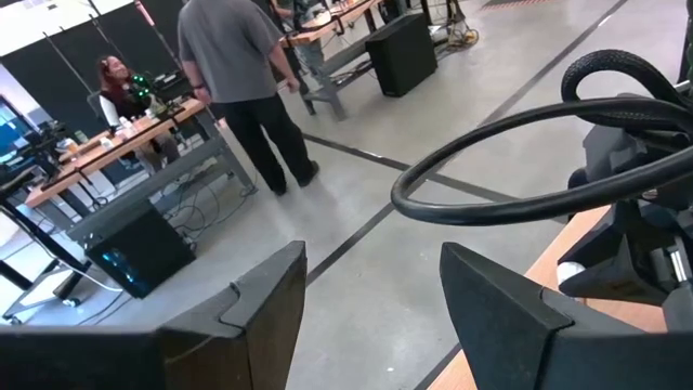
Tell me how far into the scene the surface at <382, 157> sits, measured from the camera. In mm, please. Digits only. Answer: 2680
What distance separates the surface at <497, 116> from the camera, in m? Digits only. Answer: 2.526
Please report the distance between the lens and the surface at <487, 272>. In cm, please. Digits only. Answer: 8.2
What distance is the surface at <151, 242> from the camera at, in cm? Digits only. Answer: 242.3
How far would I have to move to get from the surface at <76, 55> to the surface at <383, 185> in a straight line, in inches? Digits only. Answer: 139.5
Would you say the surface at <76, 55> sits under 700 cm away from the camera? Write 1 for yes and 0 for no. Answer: 1
